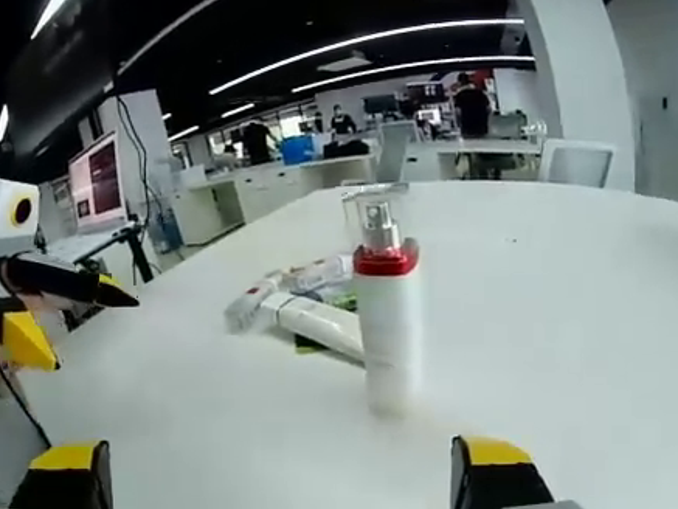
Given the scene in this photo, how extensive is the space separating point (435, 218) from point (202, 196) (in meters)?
3.597

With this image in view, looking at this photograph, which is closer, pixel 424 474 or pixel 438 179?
pixel 424 474

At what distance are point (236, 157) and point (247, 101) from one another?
4.496 feet

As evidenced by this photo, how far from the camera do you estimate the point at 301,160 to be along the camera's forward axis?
296.9 centimetres

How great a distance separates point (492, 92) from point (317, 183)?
4559 mm

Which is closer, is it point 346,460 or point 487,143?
point 346,460

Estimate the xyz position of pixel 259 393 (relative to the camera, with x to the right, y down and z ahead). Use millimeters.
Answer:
(-71, 128, 277)

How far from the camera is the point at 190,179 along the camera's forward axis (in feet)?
12.008

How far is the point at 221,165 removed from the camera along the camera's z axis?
4554mm

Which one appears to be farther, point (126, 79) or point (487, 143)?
point (126, 79)

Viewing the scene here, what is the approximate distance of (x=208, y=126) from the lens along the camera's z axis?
520.1 centimetres

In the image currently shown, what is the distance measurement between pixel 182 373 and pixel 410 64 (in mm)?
6363

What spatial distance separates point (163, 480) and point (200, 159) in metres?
5.887

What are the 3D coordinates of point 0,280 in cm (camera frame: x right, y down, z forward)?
(-26.2, 0.8, 15.4)

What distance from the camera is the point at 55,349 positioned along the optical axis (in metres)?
0.412

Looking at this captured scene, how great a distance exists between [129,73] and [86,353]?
4882 millimetres

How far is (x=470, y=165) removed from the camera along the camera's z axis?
3.152m

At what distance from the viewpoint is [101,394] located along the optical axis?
290 mm

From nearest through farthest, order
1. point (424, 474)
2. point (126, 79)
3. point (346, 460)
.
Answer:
point (424, 474) < point (346, 460) < point (126, 79)

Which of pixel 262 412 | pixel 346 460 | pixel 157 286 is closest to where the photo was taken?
pixel 346 460

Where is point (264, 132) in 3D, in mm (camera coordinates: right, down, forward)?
(-1091, -1939, 4814)

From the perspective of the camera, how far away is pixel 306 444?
21.7cm

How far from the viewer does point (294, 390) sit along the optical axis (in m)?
0.277
